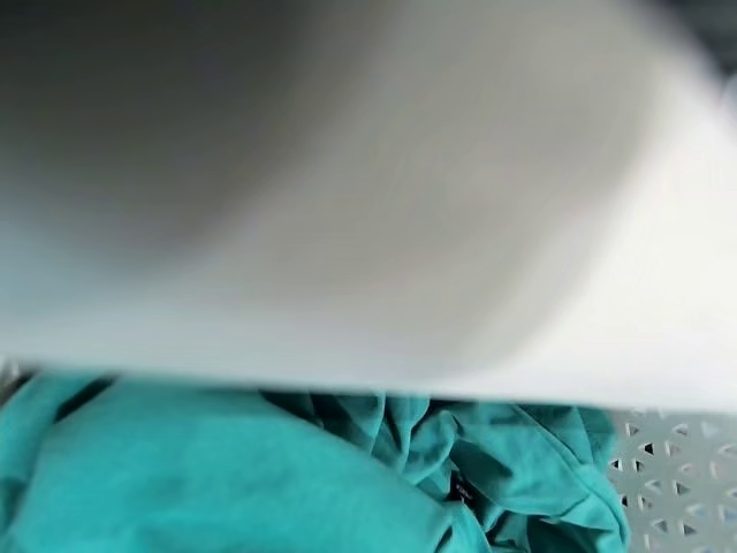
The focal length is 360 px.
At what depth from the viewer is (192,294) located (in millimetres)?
63

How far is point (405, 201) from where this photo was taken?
6.5 centimetres

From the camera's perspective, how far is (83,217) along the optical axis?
2.20 inches

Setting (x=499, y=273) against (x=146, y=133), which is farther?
(x=499, y=273)

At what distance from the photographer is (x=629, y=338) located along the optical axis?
9.0 cm

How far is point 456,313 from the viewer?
0.252ft

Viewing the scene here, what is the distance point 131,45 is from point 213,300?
0.039 m

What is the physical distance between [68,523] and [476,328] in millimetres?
93

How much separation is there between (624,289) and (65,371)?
0.422ft

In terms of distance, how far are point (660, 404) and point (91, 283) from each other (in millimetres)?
143

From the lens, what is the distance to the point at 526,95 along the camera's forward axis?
0.062m

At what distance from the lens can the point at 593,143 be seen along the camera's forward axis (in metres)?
0.067

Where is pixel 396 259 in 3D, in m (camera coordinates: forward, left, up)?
(0.069, -0.004, 0.007)

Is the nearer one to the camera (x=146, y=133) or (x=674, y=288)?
(x=146, y=133)

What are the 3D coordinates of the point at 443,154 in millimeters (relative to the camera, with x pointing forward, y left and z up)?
(63, -12, 25)

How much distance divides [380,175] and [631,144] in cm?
4.8

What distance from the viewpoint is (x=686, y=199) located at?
0.074 metres

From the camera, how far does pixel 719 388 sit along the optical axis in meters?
0.107

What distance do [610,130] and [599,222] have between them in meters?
0.017

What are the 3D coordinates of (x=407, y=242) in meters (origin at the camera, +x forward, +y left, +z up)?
(0.068, -0.006, 0.010)

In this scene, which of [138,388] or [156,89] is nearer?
[156,89]
